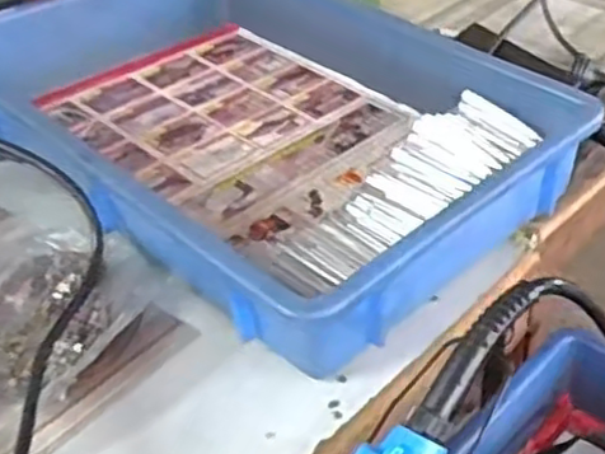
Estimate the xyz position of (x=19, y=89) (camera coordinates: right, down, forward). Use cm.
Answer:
(-21.5, -10.7, 73.3)

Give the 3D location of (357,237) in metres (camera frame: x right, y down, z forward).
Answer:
(0.040, 0.007, 0.588)

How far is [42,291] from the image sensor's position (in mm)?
575

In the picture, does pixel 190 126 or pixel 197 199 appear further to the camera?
pixel 190 126

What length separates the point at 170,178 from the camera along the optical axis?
2.196 ft

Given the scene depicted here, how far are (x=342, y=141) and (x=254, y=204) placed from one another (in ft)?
0.33

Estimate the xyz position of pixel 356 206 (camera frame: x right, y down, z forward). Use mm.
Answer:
(41, -14, 603)

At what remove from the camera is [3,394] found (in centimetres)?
52.1

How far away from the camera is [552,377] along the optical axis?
0.64m

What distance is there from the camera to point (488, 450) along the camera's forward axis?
0.60 m

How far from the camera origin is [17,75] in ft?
2.41

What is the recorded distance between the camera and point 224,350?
543mm

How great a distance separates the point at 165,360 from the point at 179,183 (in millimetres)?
166

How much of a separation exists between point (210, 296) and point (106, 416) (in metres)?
0.09

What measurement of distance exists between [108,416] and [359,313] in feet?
0.51

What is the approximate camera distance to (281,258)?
0.56m

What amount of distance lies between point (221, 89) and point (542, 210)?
308mm

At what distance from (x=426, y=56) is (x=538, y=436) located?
1.037 ft

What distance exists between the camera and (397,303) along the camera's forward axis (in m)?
0.51
